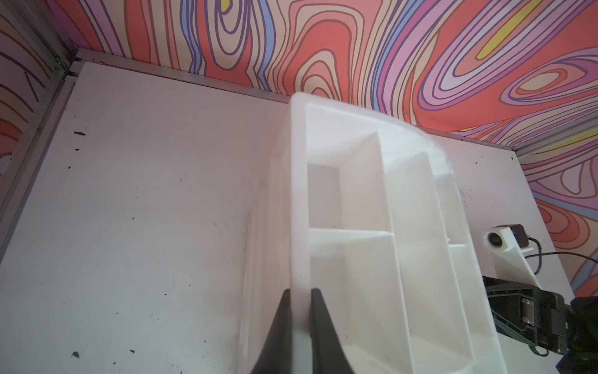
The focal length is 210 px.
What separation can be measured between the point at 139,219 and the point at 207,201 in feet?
0.30

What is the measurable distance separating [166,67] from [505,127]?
89.1 cm

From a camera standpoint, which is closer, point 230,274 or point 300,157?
point 300,157

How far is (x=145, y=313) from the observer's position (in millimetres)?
265

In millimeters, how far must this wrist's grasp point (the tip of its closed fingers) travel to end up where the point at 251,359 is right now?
242

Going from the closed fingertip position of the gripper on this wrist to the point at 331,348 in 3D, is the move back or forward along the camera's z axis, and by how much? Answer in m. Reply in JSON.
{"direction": "back", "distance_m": 0.032}

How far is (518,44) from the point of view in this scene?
39.3 cm

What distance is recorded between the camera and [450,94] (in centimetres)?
49.9

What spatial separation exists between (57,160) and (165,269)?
0.21 m

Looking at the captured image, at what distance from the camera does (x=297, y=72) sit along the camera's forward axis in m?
0.43

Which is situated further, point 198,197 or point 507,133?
point 507,133

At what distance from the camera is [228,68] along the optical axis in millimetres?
414

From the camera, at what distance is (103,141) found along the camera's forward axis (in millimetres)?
315

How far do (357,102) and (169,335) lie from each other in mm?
535

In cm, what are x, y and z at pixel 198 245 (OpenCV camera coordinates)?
(-15.0, 8.5, 30.9)

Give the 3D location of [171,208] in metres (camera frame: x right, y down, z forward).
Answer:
(-0.193, 0.035, 0.313)

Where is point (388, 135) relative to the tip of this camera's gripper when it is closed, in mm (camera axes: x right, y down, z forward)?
(70, -86, 71)

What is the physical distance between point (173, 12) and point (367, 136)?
14.53 inches

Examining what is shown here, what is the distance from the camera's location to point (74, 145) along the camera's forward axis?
302mm

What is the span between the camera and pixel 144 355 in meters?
0.25

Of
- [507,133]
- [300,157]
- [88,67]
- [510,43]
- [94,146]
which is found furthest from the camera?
[507,133]

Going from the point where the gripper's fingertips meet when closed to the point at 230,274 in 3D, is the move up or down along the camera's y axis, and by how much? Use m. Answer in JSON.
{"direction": "down", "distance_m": 0.075}

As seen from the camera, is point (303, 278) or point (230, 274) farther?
point (230, 274)

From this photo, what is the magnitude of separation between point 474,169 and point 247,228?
0.63m

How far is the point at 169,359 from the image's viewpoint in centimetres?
25.8

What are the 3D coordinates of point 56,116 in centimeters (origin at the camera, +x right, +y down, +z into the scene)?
(-36.4, -9.5, 31.1)

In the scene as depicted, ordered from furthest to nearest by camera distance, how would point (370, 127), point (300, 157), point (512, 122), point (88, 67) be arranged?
point (512, 122) → point (88, 67) → point (370, 127) → point (300, 157)
